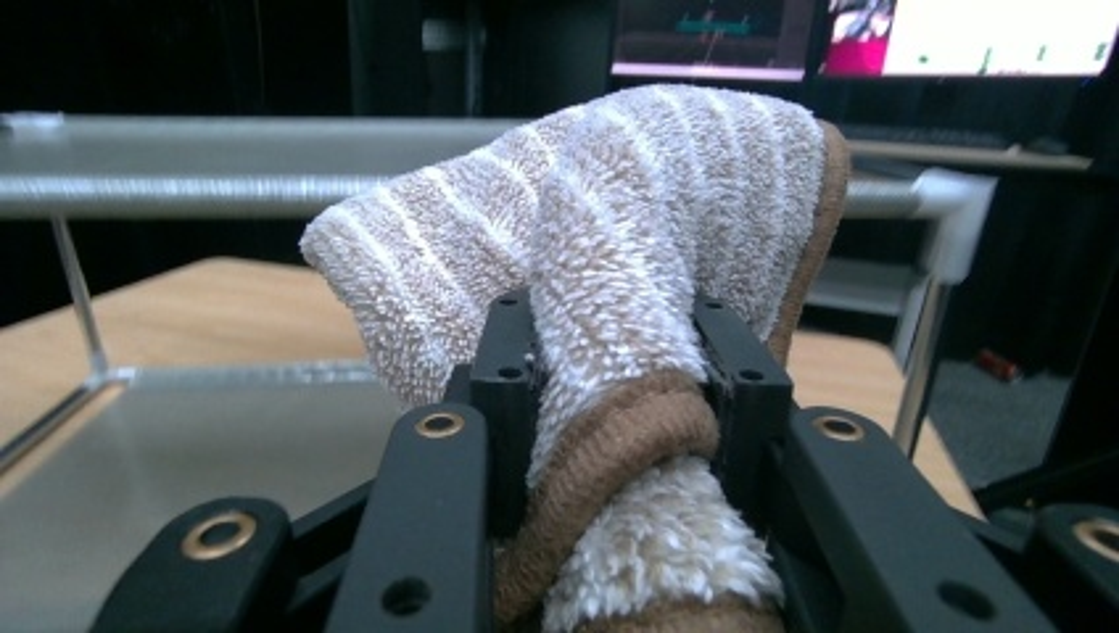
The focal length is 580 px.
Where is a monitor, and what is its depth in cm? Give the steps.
Location: (724, 40)
Endpoints: (613, 40), (811, 40)
Size in pixels = 811 - 613 = 198 px
Physical size ≈ 53.3 cm
Depth = focal length · physical size / size in pixels = 580 · 53.3 / 198 = 156.1 cm
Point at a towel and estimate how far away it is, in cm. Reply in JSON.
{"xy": [658, 196], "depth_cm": 10.8}
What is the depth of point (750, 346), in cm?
8.7
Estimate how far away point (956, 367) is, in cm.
190.8
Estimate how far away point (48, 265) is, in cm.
116.7
